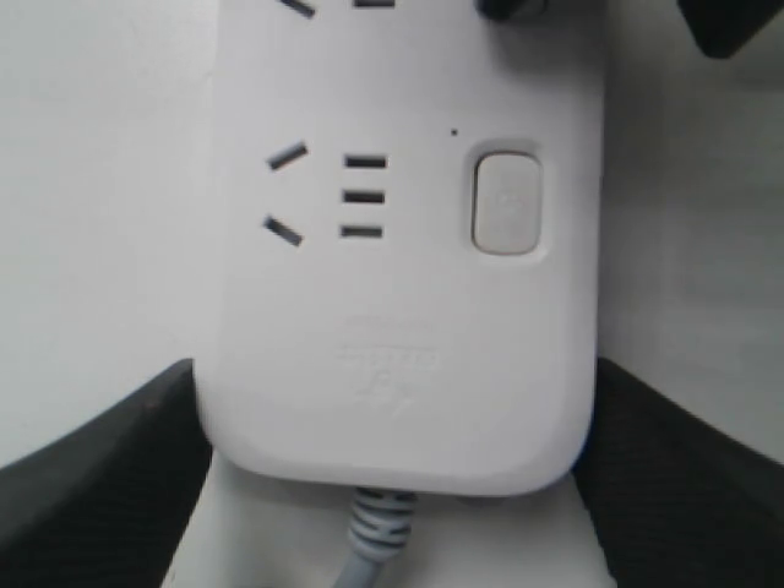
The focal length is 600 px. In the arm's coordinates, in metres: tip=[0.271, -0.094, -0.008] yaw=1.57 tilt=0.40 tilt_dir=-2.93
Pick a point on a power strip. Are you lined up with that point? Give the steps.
Power strip: at (409, 143)
Where the gripper would land: (398, 427)
Error right in the picture ≈ 0.003 m
Error up in the picture ≈ 0.053 m
Picture right, in the arm's axes = (cos(yaw), sin(yaw)) = (cos(1.57), sin(1.57)) = (0.001, 1.000)
Picture up, in the arm's axes = (-sin(yaw), cos(yaw)) = (-1.000, 0.001)
Move = error right * picture right + error up * picture up = 0.003 * (0.001, 1.000) + 0.053 * (-1.000, 0.001) = (-0.053, 0.003) m
Goal = tip + move = (0.271, -0.094) + (-0.053, 0.003) = (0.218, -0.091) m
Distance to move = sqrt((-0.053)^2 + 0.003^2) = 0.053 m
Lined up (within 0.02 m)? 0.053 >= 0.02, so no
